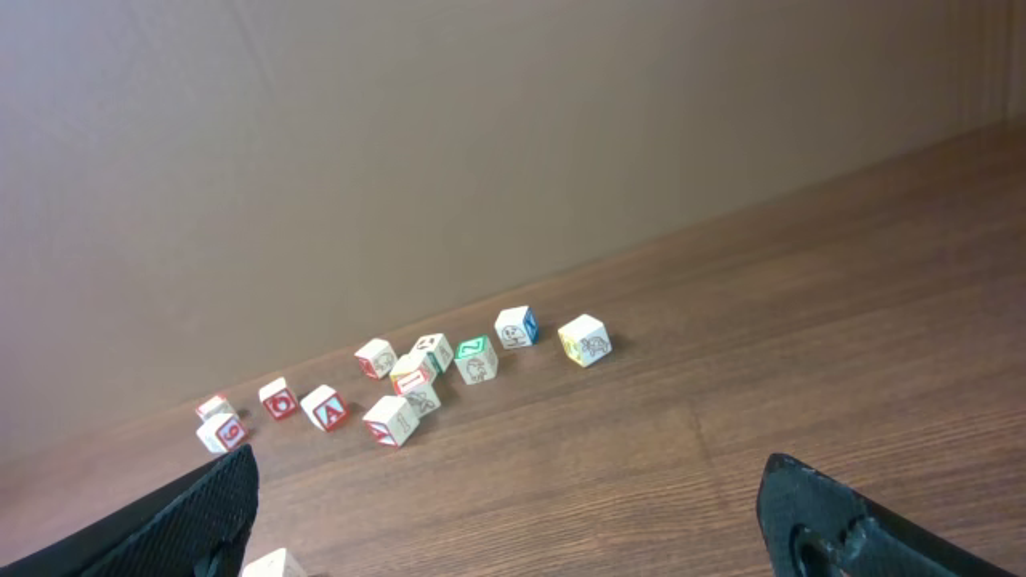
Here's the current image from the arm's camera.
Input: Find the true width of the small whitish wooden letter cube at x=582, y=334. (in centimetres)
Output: About 3.8 centimetres.
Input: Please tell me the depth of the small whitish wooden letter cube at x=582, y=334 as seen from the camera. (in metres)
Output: About 0.445 metres.
